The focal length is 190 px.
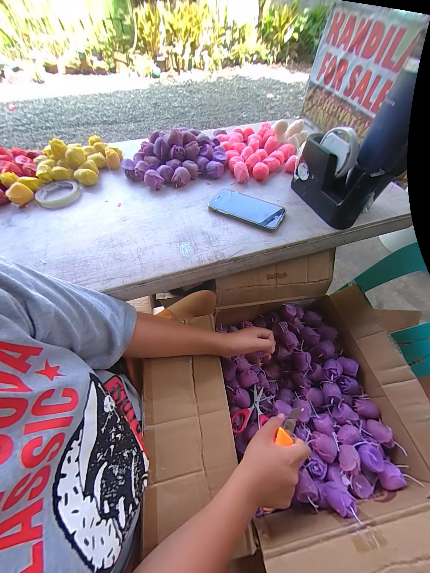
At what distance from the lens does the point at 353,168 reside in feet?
1.237

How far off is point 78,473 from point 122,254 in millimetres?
300

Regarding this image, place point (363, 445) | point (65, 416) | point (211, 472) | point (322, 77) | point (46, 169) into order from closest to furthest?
1. point (65, 416)
2. point (211, 472)
3. point (363, 445)
4. point (46, 169)
5. point (322, 77)

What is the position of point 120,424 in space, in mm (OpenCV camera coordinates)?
(-128, 187, 263)

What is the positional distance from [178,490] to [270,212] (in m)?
0.519

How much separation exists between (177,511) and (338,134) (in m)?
0.691

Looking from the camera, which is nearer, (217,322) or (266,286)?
(266,286)

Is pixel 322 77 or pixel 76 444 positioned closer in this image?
pixel 76 444

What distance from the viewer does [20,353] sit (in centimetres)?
17.1

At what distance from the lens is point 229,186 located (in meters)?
0.470

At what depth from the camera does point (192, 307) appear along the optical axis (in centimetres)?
53.7

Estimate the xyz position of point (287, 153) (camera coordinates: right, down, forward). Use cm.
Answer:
(19.8, -36.2, 52.8)

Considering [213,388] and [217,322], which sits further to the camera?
[217,322]

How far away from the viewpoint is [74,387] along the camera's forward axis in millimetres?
207

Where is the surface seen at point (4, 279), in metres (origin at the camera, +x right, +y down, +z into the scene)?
(-0.184, -0.007, 0.170)

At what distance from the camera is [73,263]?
348 mm

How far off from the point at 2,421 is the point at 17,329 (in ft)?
0.230

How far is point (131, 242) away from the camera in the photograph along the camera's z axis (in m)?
0.376

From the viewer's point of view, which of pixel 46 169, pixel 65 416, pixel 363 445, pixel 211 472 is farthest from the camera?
pixel 46 169

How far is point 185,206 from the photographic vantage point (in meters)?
0.434

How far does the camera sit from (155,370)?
15.19 inches

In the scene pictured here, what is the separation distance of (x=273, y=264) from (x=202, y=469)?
0.406 m

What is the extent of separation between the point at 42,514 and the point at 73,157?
61.1 centimetres
